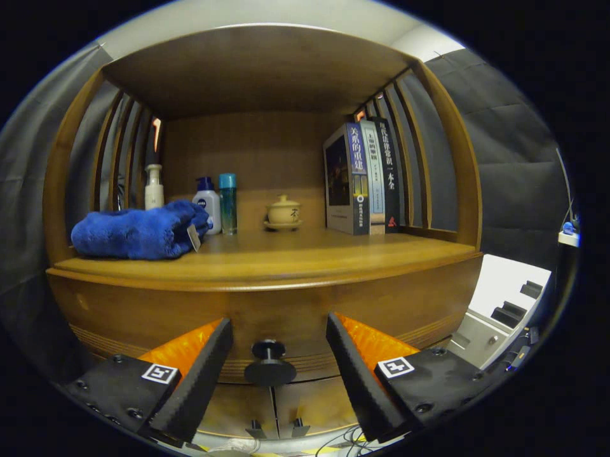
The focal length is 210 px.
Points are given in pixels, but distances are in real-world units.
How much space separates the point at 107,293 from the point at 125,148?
1.097ft

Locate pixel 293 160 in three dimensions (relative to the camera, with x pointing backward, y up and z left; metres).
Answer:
(-0.507, 0.199, 0.026)

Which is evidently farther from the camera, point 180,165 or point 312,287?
point 180,165

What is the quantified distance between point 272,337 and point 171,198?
47.9 cm

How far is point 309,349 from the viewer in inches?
5.93

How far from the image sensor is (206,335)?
0.347 ft

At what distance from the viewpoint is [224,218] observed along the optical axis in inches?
16.34

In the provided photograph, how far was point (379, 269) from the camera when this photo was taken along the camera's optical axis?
169 millimetres

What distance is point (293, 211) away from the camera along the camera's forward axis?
432mm

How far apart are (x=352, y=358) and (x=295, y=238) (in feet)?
0.87

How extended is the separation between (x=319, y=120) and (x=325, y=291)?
21.21 inches

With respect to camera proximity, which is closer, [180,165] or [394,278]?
[394,278]

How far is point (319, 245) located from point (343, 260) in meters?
0.08

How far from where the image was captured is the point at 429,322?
0.19 metres

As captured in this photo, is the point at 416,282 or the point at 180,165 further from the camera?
the point at 180,165

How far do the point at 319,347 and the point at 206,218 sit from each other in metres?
0.28

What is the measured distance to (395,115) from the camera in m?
0.33

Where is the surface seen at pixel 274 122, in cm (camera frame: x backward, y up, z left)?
(-48.6, 32.6, 7.2)

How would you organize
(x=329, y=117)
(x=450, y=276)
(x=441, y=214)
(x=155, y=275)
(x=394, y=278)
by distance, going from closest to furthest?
(x=155, y=275)
(x=394, y=278)
(x=450, y=276)
(x=329, y=117)
(x=441, y=214)

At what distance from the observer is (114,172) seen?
0.765 ft

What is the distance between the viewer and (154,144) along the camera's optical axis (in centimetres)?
37.6

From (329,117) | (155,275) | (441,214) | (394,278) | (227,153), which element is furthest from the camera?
(441,214)

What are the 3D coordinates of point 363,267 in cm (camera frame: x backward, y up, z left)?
(-17.2, -3.8, -5.1)
